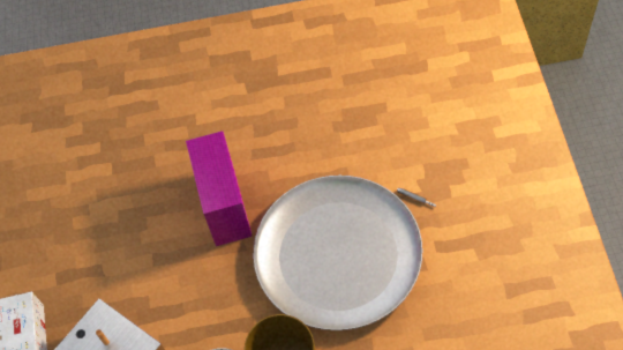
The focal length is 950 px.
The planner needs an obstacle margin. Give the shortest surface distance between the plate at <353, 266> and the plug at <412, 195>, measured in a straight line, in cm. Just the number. 1.5
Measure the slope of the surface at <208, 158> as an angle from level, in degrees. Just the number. 0
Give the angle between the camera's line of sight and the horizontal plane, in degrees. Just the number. 60
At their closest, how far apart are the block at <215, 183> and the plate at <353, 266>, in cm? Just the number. 0.9
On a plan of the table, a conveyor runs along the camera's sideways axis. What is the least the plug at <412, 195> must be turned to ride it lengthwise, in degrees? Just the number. 28
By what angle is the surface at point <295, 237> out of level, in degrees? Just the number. 0
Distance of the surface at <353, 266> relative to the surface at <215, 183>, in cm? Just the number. 19.5
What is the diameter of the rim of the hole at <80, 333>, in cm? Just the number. 1.1
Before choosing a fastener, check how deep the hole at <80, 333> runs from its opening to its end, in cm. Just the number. 1.9
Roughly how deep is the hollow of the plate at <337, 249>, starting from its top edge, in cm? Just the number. 1.7
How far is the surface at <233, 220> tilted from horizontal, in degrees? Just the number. 90
